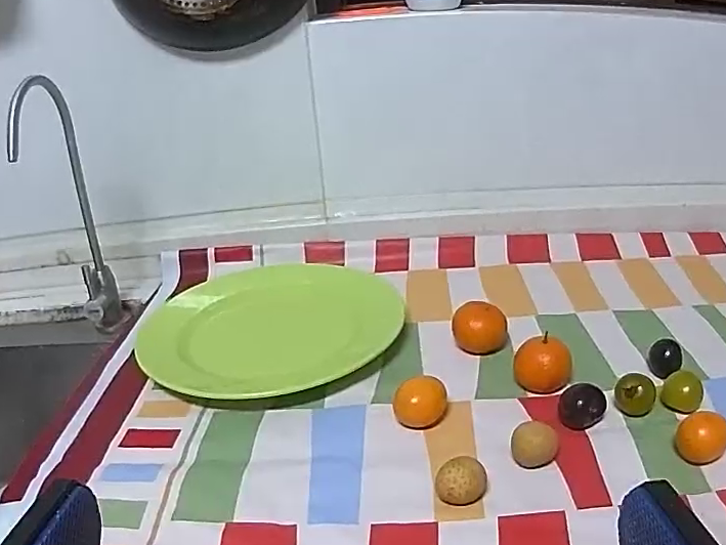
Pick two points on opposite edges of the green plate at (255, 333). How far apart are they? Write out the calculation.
True span ~ 21.7 cm
Edges: (135, 350), (405, 313)
Apparent span = sqrt((405 - 135)**2 + (350 - 313)**2) = 273 px
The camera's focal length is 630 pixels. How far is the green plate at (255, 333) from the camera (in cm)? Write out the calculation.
Depth = focal length * true span / apparent span = 630 * 21.7 / 273 = 50.1 cm
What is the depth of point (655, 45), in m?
0.554
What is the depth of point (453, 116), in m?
0.599
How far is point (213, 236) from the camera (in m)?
0.650
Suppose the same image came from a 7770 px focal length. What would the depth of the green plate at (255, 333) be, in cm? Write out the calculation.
Depth = focal length * true span / apparent span = 7770 * 21.7 / 273 = 617.6 cm
